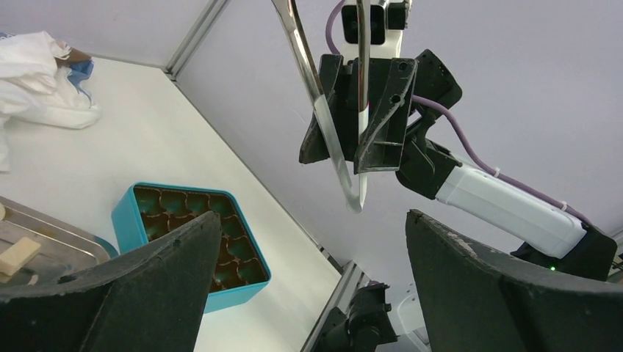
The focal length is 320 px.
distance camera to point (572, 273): 385 mm.
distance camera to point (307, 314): 581 mm.
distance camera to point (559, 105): 623 mm.
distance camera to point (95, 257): 382 mm.
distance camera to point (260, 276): 486 mm.
